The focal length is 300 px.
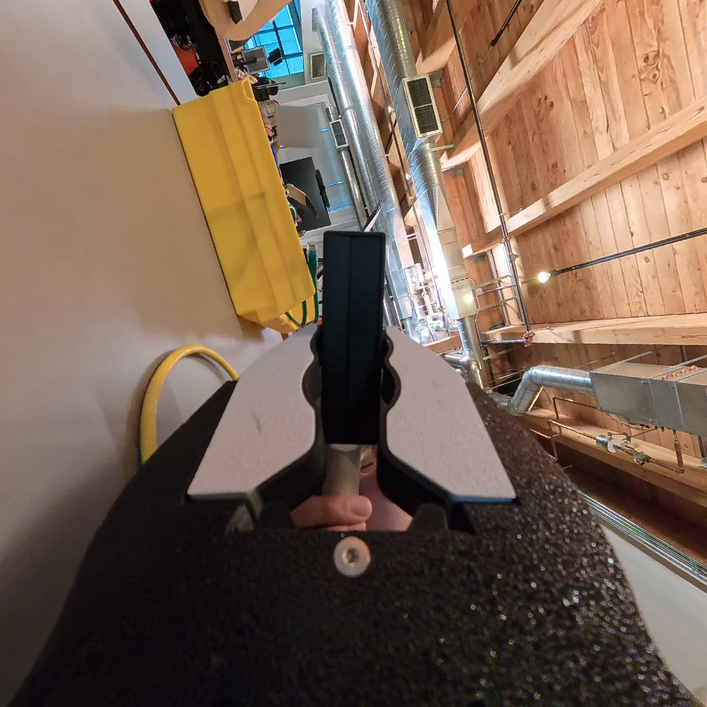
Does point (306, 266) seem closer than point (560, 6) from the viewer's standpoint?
Yes

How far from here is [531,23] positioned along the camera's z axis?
2308 mm

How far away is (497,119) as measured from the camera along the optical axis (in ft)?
10.721

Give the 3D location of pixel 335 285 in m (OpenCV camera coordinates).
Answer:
(-0.007, -0.025, 0.111)

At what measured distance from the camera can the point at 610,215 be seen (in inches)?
98.98

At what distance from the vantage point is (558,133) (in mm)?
2733

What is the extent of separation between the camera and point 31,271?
0.107 m

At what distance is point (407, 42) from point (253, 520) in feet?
16.879

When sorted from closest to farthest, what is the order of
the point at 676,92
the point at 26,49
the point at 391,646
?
the point at 391,646
the point at 26,49
the point at 676,92

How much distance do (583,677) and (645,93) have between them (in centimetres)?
338.2

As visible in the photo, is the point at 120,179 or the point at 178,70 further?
the point at 178,70

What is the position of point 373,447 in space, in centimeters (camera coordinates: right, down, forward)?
(1.4, 6.7, 21.0)

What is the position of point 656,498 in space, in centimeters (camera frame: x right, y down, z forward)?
(283.8, 135.6, 277.6)

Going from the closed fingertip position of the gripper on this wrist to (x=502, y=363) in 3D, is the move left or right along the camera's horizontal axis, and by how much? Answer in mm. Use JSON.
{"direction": "right", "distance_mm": 2216}

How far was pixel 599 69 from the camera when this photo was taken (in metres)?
2.277

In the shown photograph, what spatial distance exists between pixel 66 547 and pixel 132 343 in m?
0.093

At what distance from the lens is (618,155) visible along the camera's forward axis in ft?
6.541

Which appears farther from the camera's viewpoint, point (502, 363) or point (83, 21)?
point (502, 363)

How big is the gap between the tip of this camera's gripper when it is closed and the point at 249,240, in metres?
0.287

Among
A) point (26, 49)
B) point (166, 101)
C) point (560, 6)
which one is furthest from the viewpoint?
point (560, 6)

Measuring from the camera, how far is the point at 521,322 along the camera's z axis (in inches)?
156.78

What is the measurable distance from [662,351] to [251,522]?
11.429 feet

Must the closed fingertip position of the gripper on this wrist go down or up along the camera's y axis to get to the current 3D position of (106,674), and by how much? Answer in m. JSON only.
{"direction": "down", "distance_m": 0.051}

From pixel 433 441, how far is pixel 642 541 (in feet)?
12.203

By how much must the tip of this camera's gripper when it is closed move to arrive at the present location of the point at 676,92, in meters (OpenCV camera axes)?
(2.079, -1.670, 1.767)

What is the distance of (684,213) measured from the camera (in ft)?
6.709

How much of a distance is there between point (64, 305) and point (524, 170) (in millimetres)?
4155
